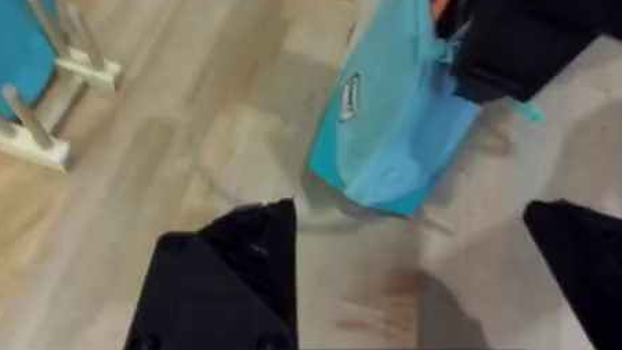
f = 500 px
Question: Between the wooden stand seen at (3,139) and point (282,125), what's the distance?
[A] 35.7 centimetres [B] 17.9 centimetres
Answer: B

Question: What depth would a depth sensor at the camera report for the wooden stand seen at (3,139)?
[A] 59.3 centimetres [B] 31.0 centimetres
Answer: B

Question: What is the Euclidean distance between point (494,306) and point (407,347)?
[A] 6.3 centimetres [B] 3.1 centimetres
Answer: A

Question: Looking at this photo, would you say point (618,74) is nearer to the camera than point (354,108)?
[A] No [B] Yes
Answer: A

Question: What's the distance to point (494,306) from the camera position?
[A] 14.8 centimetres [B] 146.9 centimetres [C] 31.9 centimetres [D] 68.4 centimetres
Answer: C

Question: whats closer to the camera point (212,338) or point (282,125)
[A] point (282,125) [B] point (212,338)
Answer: B

